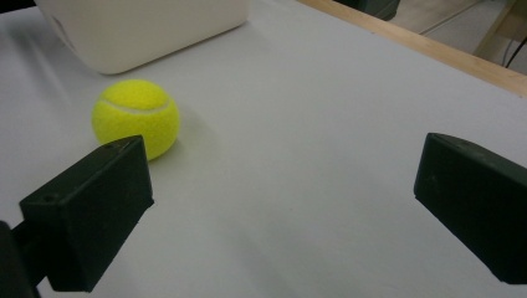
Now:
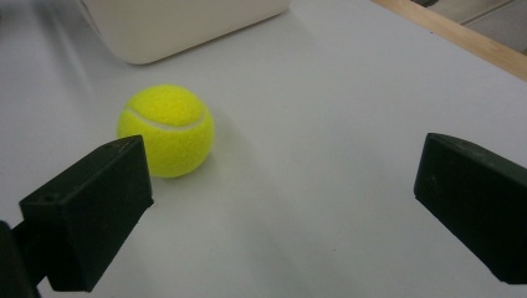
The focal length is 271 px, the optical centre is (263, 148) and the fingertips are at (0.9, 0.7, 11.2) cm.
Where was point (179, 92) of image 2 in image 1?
[146, 83]
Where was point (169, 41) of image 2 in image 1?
[138, 51]
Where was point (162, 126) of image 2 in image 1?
[130, 110]
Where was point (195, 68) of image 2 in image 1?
[164, 75]
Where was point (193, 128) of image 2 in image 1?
[159, 112]
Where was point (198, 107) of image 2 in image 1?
[163, 95]
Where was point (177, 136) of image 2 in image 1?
[144, 119]
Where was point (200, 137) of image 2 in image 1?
[166, 120]
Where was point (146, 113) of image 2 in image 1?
[116, 100]
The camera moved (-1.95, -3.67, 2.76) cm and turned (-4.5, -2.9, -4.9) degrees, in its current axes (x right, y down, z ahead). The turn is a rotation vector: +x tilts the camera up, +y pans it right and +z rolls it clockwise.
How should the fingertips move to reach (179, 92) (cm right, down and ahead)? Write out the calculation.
Same point in image 1: (146, 83)
Lens distortion: small
Without the rotation = (146, 83) rotated by (4.5, 2.9, 4.9) degrees = (166, 52)
Shift in y = 52 - 92 = -40 px
Pixels from centre = 52 - 148 = -96 px
Depth = (focal length * move down - pixels from centre * move ahead) / shift = (271 * (-3.67) - (-96) * 2.76) / (-40) = (-994.57 - (-264.96)) / (-40) = -729.61 / (-40) = 18.2 cm
Right of the camera = (x - centre x) * depth / focal length = (179 - 263) * 18.2 / 271 = -5.6 cm
Down from the camera = (y - centre y) * depth / focal length = (92 - 148) * 18.2 / 271 = -3.8 cm
From the fingertips = (right, down, depth) - fingertips = (-5.6, -3.8, 18.2) - (0.9, 0.7, 11.2) = (-6.5, -4.5, 7.0) cm
Between the fingers? no
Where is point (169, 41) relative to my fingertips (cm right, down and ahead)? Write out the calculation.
Same point in image 1: (138, 51)
Lens distortion: small
Without the rotation = (138, 51) rotated by (4.5, 2.9, 4.9) degrees = (160, 19)
Shift in y = 19 - 41 = -22 px
Pixels from centre = 19 - 148 = -129 px
Depth = (focal length * move down - pixels from centre * move ahead) / shift = (271 * (-3.67) - (-129) * 2.76) / (-22) = (-994.57 - (-356.04)) / (-22) = -638.53 / (-22) = 29.0 cm
Right of the camera ≈ -10.1 cm
Down from the camera ≈ -11.6 cm
From the fingertips = (right, down, depth) - fingertips = (-10.1, -11.6, 29.0) - (0.9, 0.7, 11.2) = (-11.0, -12.3, 17.8) cm
Between the fingers? no
